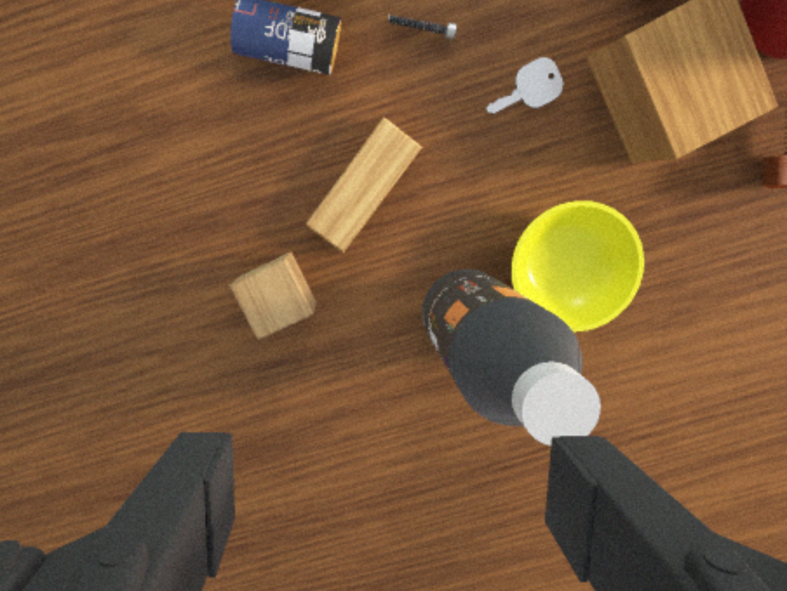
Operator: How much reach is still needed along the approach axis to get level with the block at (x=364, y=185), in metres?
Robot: approx. 0.253 metres
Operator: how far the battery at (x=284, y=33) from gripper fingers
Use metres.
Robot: approx. 0.281 metres
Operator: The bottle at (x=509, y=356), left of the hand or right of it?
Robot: right
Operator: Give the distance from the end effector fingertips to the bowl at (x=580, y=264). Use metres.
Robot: approx. 0.303 metres
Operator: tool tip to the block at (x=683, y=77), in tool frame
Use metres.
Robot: 0.178 metres to the right, 0.118 metres up, 0.219 metres forward
